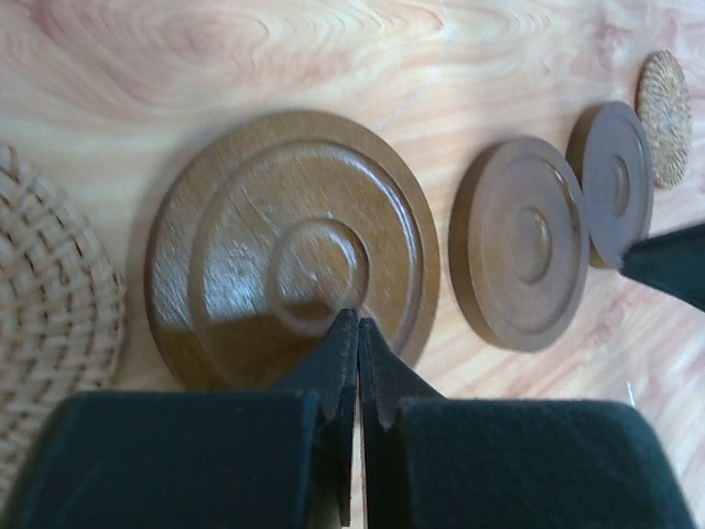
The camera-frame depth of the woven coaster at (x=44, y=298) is 103 mm.
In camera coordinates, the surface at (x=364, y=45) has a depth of 164 mm.
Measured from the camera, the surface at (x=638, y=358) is 332 mm away.
